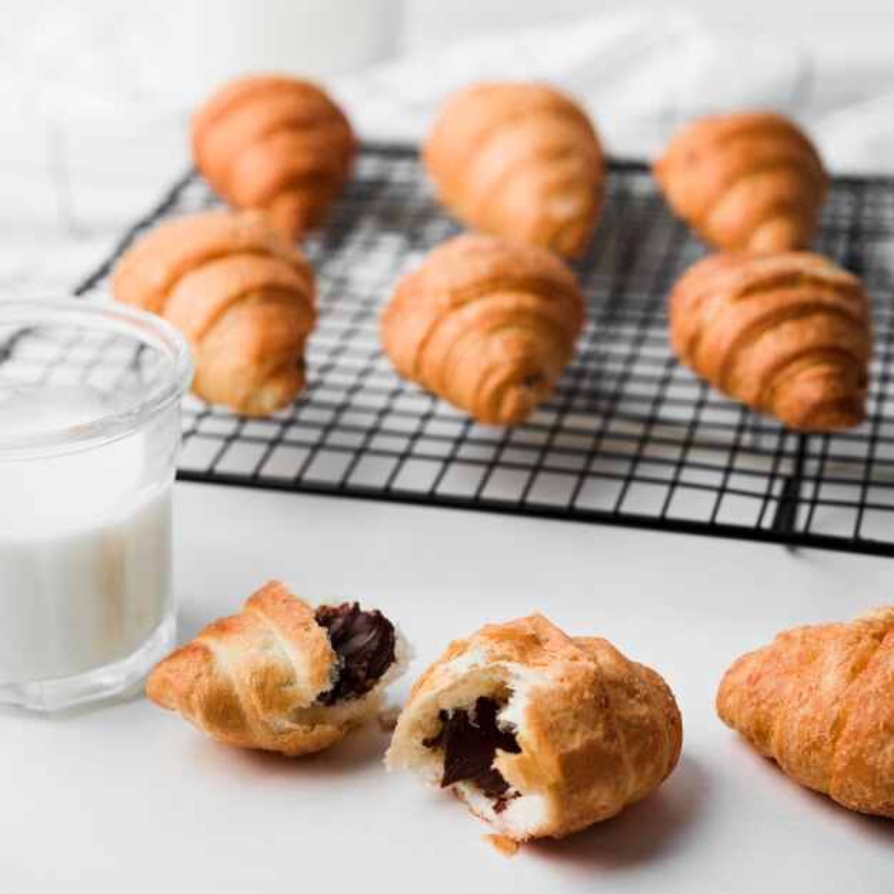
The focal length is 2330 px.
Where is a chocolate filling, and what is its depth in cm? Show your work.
Location: (474, 750)
Edge pixels: (459, 710), (500, 811)
Span in the image = √((500 - 459)² + (811 - 710)²) = 109 px
Physical span ≈ 2.9 cm
Distance = focal length · physical span / span in the image = 2330 · 2.9 / 109 = 62.0 cm
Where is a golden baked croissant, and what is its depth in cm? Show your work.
Location: (540, 729)
Edge pixels: (400, 717), (680, 740)
Span in the image = √((680 - 400)² + (740 - 717)²) = 281 px
Physical span ≈ 7.4 cm
Distance = focal length · physical span / span in the image = 2330 · 7.4 / 281 = 61.4 cm
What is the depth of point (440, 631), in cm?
71.5
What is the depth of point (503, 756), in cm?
61.0
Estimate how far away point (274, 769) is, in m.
0.648
